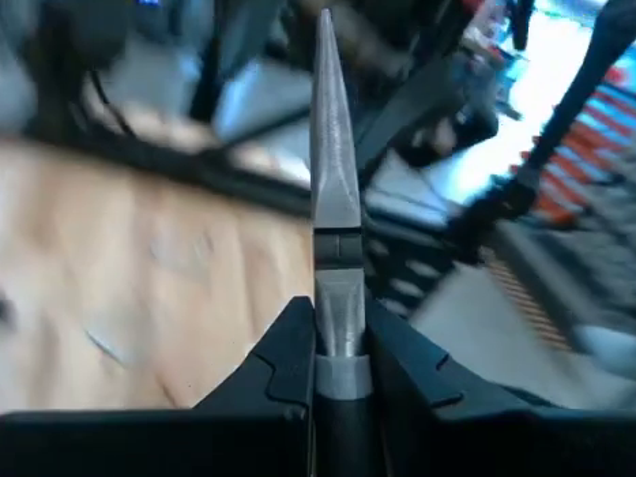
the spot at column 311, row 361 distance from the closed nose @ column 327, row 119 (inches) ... 2.2
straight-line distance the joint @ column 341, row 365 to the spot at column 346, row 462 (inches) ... 0.6
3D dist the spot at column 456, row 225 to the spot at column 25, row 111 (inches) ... 23.8
